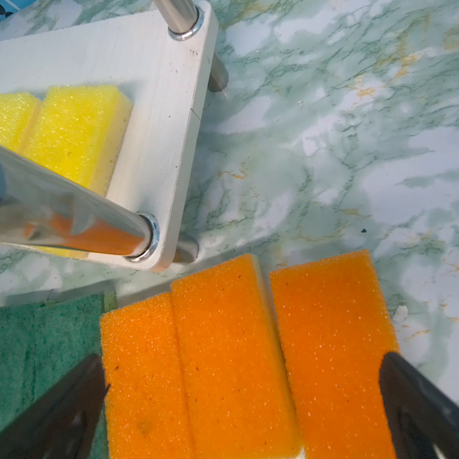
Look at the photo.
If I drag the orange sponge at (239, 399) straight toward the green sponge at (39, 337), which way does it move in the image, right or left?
left

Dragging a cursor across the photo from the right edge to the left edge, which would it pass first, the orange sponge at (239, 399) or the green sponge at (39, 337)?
the orange sponge

